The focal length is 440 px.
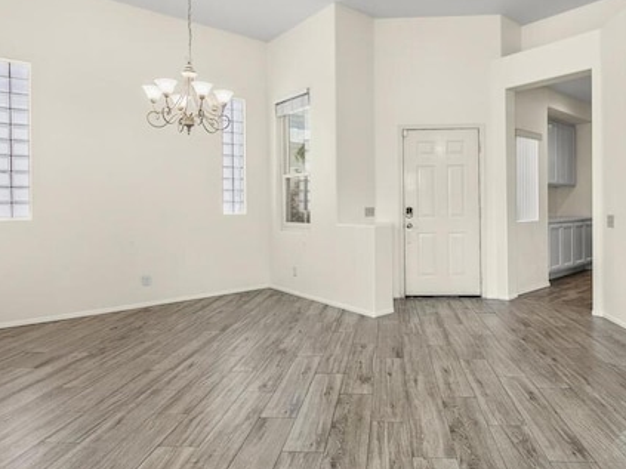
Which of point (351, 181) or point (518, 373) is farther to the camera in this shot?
point (351, 181)

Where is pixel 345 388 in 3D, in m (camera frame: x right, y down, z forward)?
(0.22, 0.97, 2.84)

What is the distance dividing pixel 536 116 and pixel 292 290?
4.15 meters

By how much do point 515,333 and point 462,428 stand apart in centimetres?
190

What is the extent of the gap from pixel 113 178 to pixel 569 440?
4.91m

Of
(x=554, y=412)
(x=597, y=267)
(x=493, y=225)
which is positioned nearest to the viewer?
(x=554, y=412)

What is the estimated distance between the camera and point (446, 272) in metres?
5.35

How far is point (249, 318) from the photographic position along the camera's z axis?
471 centimetres

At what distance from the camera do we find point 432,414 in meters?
2.40

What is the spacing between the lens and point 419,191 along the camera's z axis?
5.36m

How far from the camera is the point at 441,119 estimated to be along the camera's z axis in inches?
207

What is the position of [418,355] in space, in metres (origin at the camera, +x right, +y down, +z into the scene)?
(0.82, 0.93, 3.37)

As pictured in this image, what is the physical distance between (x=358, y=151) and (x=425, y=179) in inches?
36.0

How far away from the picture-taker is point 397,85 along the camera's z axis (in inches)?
209

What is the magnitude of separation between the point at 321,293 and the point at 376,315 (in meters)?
0.93

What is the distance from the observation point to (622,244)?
383 cm

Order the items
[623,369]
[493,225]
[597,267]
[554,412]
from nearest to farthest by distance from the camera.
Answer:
[554,412] → [623,369] → [597,267] → [493,225]

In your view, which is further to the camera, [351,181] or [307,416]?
[351,181]

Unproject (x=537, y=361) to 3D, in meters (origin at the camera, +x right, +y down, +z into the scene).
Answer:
(1.66, 0.93, 3.10)

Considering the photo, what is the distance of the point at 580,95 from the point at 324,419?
23.3 ft

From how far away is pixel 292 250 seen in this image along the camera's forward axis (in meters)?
5.84

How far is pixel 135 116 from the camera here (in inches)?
207

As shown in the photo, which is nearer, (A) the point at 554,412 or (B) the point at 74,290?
(A) the point at 554,412
